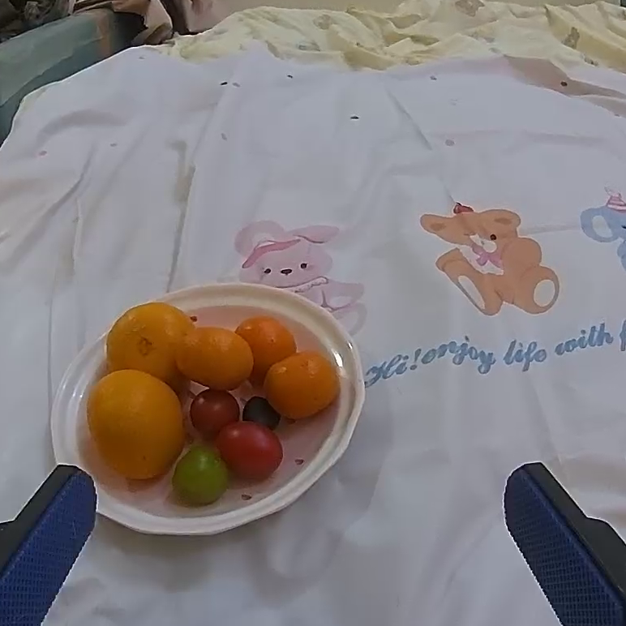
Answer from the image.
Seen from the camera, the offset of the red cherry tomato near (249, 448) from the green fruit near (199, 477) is 2.6 cm to the right, 1.5 cm up and 1.0 cm forward.
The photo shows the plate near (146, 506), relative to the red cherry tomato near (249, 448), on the left.
